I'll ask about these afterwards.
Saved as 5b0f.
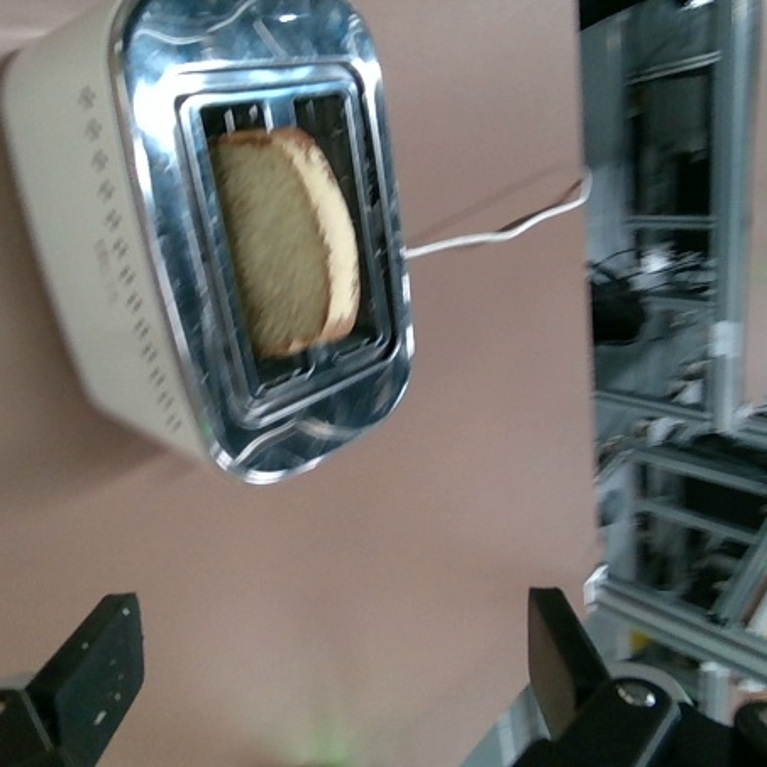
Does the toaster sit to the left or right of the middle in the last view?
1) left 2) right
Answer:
1) left
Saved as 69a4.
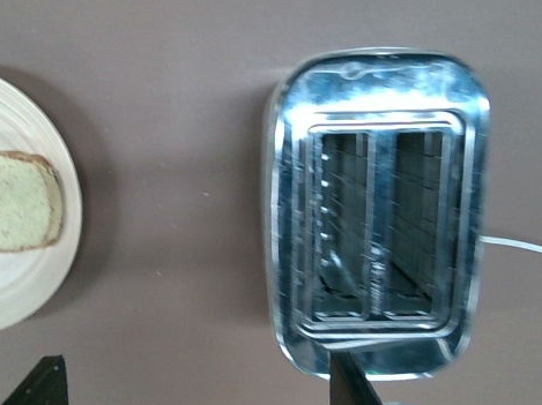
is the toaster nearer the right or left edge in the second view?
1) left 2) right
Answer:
2) right
